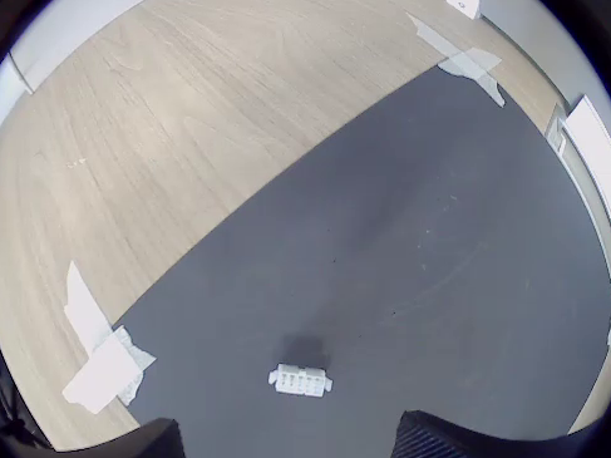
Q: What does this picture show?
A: A wrist or gripper camera looks down at a wooden surface partly covered by a dark sheet, with a small white plastic part lying on it.
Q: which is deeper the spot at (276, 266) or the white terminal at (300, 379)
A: The spot at (276, 266).
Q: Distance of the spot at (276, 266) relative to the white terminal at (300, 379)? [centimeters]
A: 6.3 centimetres.
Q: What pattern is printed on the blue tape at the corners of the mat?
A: The tape at the corners isn't blue; it's whitish.
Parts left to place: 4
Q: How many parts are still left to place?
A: 4 parts
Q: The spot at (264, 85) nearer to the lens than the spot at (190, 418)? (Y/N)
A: N.
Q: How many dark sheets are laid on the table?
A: One
